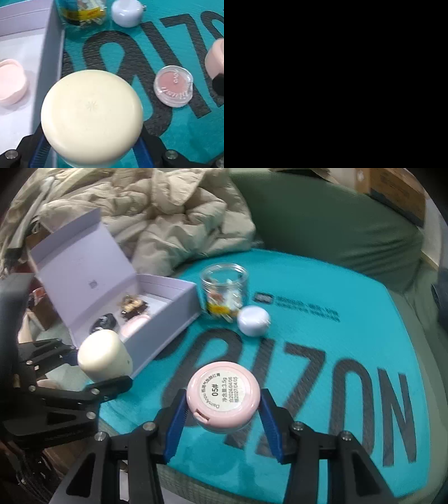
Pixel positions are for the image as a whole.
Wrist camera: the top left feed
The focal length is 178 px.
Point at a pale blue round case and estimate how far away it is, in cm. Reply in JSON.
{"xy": [127, 12], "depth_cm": 23.9}
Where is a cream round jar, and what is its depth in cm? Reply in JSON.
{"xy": [91, 118], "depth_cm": 7.7}
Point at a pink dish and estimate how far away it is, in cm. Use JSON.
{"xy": [7, 82], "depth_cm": 19.4}
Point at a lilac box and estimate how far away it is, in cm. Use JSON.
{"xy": [51, 32], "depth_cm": 19.9}
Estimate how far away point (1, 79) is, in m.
0.198
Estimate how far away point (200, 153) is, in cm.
15.2
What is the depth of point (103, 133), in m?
0.074
